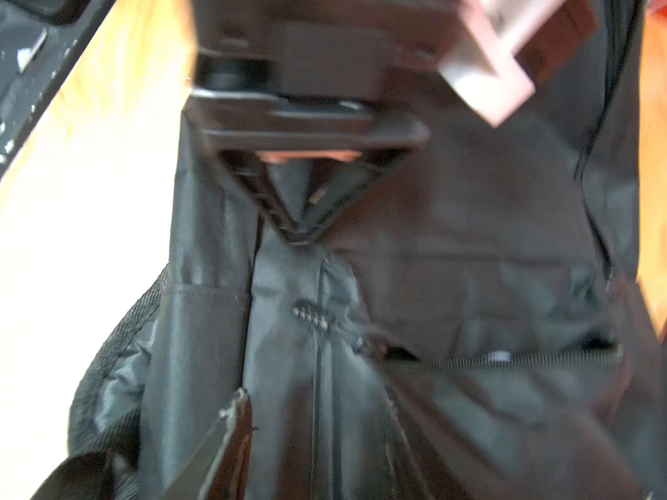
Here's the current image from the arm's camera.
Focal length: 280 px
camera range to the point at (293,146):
0.08 meters
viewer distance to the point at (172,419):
0.12 meters
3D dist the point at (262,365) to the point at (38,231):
0.15 meters
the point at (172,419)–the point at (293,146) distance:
0.12 meters
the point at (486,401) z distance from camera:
0.16 meters
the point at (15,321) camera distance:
0.14 meters
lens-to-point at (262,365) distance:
0.14 meters
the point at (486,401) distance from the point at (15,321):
0.26 meters
